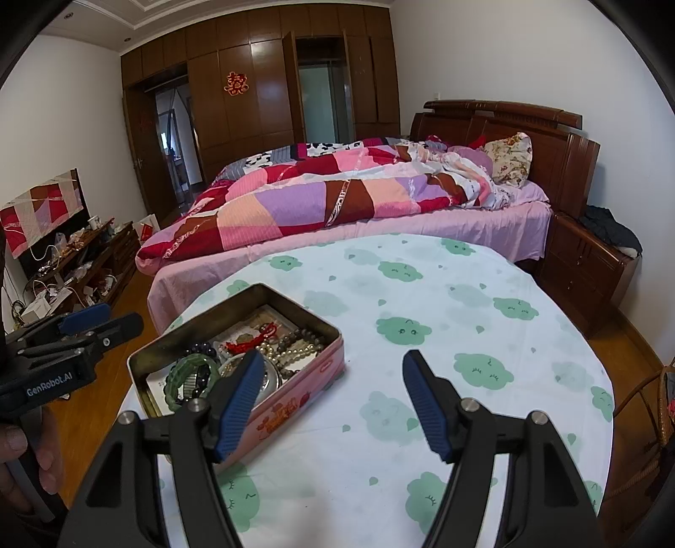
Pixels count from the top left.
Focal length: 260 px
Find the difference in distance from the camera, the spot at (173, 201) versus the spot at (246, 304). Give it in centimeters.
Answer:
305.1
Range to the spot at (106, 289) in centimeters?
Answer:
141.0
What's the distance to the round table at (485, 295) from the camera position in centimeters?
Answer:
31.6
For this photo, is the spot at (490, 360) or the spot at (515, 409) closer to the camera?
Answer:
spot at (515, 409)
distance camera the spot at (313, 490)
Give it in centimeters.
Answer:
16.0
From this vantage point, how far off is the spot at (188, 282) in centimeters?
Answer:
80.4
